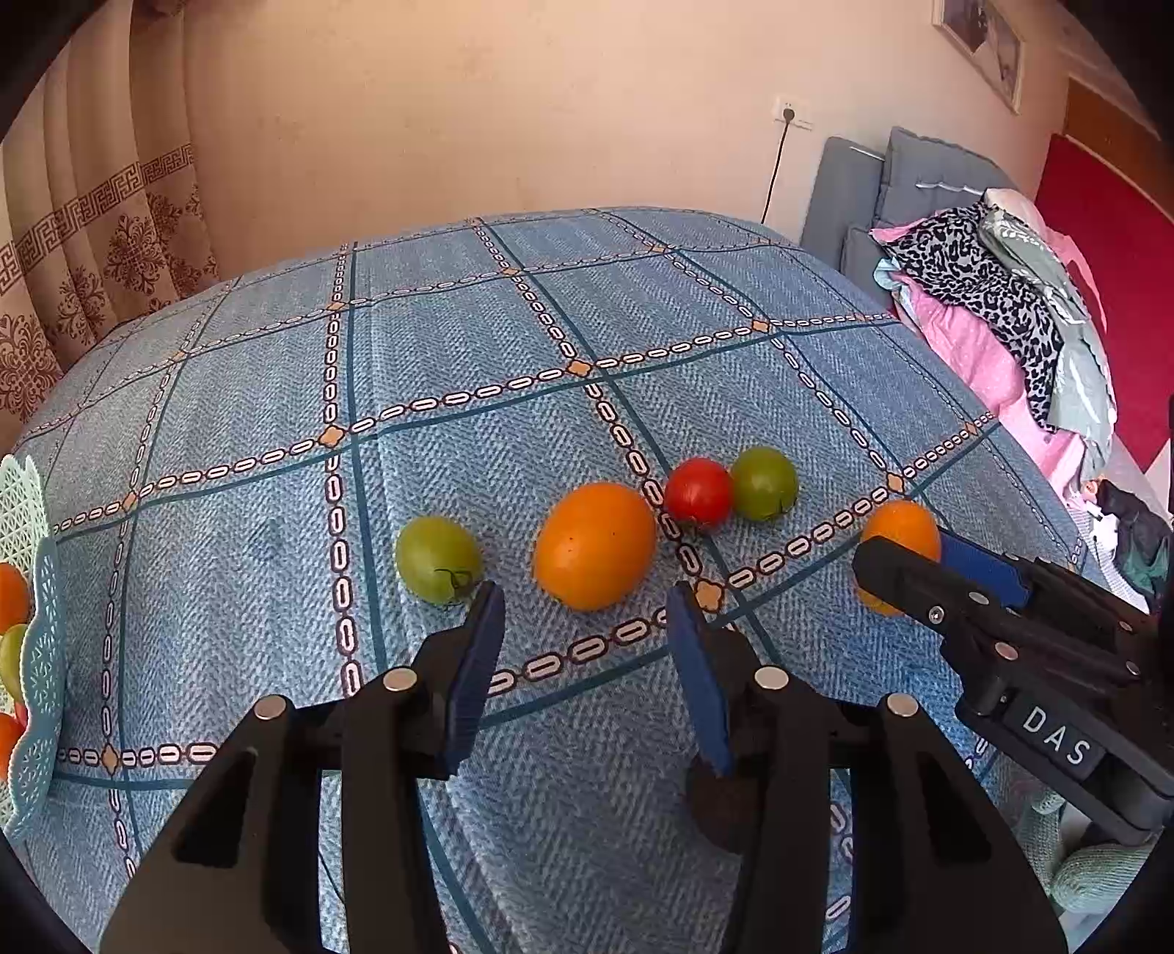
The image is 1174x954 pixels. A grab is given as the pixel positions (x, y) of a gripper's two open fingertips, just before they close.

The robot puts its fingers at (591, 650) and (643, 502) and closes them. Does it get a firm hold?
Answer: Yes

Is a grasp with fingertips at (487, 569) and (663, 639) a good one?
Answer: No

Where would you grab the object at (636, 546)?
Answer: [[508, 541], [677, 579]]

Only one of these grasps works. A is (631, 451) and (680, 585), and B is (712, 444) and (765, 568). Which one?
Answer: B

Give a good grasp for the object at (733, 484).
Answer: [[710, 455], [745, 553]]

